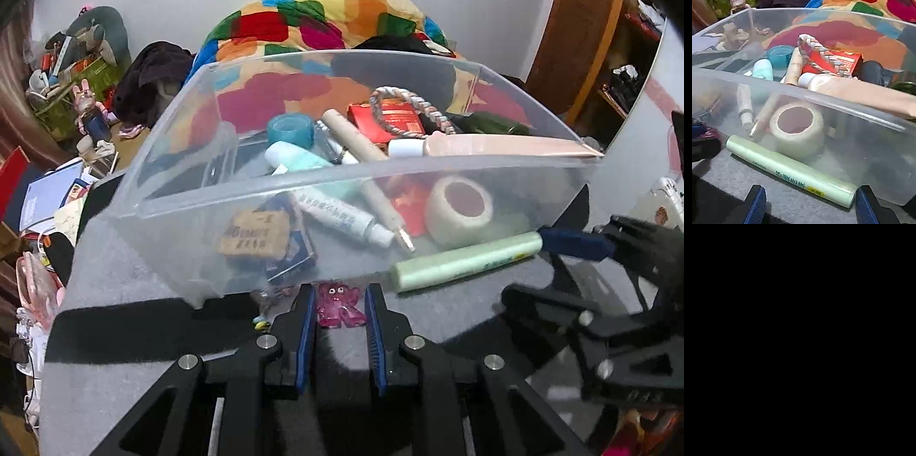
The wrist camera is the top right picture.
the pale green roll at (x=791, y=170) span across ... 1.5 centimetres.
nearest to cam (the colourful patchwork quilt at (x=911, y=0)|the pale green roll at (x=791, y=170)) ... The pale green roll.
